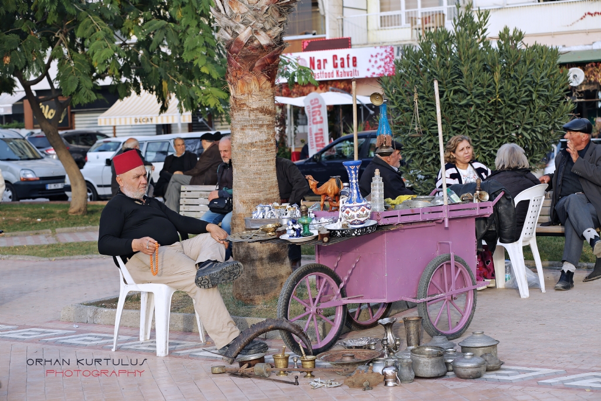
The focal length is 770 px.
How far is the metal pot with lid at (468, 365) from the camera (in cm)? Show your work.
Opposite edges: (452, 365), (486, 365)
True span ~ 23.3 cm
Apparent span = 486 - 452 = 34 px
Depth = focal length * true span / apparent span = 770 * 23.3 / 34 = 527.7 cm
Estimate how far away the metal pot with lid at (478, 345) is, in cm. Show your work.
Opposite edges: (458, 343), (497, 349)
True span ~ 27.8 cm
Apparent span = sqrt((497 - 458)**2 + (349 - 343)**2) = 39 px
Depth = focal length * true span / apparent span = 770 * 27.8 / 39 = 548.9 cm
